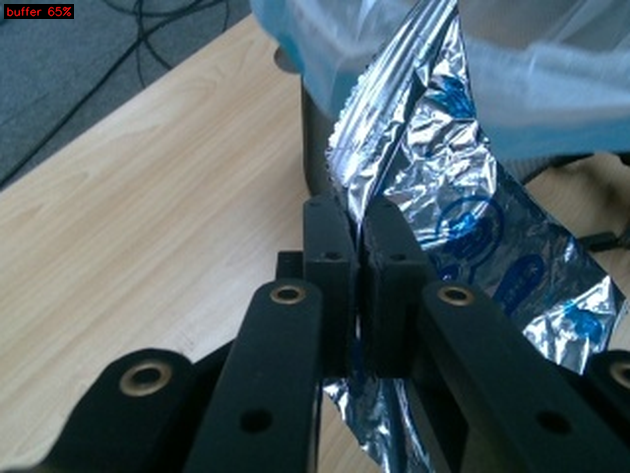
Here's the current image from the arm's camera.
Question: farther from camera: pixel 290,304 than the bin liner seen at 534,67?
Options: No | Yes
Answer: No

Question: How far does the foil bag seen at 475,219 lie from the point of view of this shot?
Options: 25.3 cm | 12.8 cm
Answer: 12.8 cm

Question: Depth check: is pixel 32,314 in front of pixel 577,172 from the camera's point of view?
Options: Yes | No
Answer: Yes

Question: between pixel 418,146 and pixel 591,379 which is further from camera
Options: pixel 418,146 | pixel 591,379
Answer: pixel 418,146

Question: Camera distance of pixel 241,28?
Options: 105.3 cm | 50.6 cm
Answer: 50.6 cm

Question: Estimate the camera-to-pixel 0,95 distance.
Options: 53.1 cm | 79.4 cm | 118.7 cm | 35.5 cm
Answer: 118.7 cm

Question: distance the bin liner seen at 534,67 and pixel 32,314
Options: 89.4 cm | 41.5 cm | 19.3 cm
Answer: 41.5 cm

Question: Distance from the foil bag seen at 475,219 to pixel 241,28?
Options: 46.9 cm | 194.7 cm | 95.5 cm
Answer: 46.9 cm

